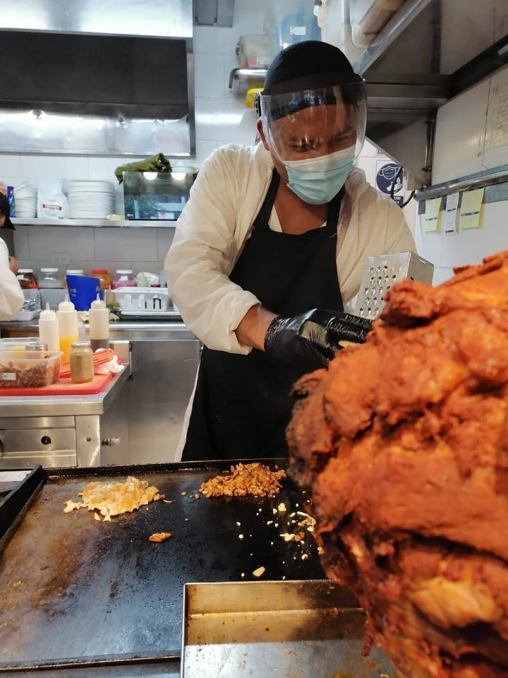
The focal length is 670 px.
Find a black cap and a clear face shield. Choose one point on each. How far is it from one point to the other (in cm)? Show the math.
Black cap: at (308, 68), depth ≈ 138.0 cm
Clear face shield: at (316, 135), depth ≈ 140.4 cm
Offset across the image ≈ 13.2 cm
Depth offset = 140.4 - 138.0 = 2.4 cm
Straight-line distance = √(offset across the image² + depth offset²) = √(13.2² + 2.4²) = 13.4 cm
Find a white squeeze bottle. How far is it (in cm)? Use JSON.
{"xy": [67, 326], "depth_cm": 206.1}
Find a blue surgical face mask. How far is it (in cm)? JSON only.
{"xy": [319, 176], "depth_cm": 144.7}
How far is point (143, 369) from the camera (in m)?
2.481
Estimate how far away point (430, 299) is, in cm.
67.8
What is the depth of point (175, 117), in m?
2.876
